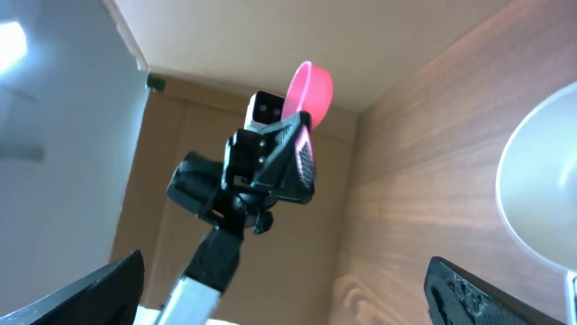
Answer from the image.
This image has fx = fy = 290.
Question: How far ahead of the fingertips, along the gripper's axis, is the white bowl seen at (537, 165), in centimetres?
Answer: 21.2 centimetres

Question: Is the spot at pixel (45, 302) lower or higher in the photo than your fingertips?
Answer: lower

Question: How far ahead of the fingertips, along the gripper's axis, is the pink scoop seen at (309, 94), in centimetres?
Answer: 20.7 centimetres

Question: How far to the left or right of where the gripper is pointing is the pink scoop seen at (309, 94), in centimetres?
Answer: 2.1 centimetres right

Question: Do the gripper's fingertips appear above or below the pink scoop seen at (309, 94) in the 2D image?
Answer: below

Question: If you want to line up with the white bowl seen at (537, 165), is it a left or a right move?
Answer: right

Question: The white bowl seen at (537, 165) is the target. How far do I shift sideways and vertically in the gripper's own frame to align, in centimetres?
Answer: 27.0 centimetres right / 6.1 centimetres down

